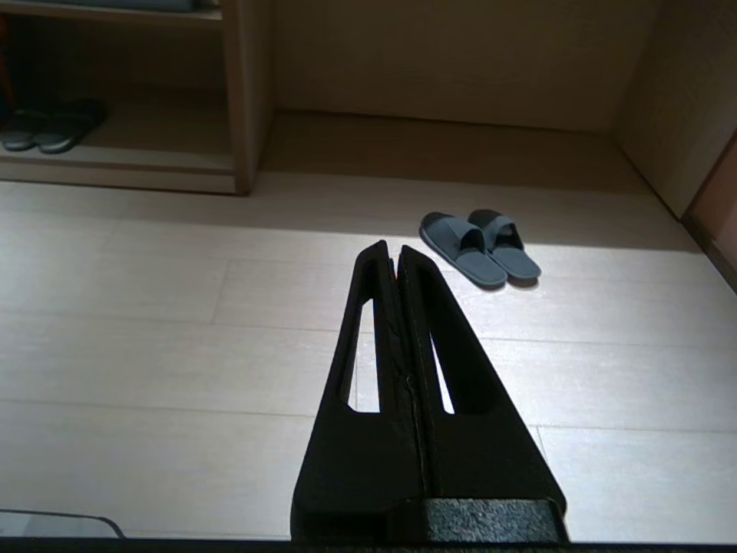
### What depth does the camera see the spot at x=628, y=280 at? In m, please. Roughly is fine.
about 1.17 meters

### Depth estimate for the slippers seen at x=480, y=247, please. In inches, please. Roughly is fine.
about 46 inches

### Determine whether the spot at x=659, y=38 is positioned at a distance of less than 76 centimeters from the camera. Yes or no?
no

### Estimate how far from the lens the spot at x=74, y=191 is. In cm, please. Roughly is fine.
about 124 centimeters

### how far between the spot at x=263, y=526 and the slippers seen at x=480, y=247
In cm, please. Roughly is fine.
about 76 centimeters

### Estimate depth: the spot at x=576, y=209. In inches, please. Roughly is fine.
about 54 inches

